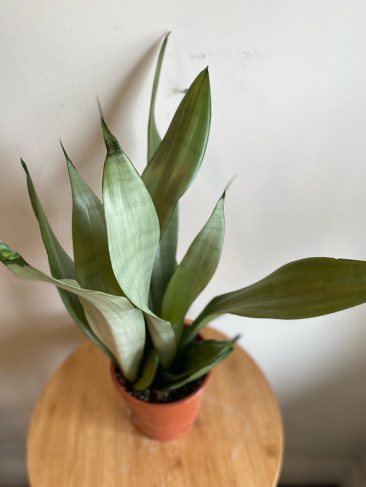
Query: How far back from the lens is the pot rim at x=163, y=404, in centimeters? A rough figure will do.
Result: 68 centimeters
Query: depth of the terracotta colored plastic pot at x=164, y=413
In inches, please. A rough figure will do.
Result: 27 inches
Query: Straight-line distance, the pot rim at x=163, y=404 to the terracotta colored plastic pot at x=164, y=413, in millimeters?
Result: 21 millimeters
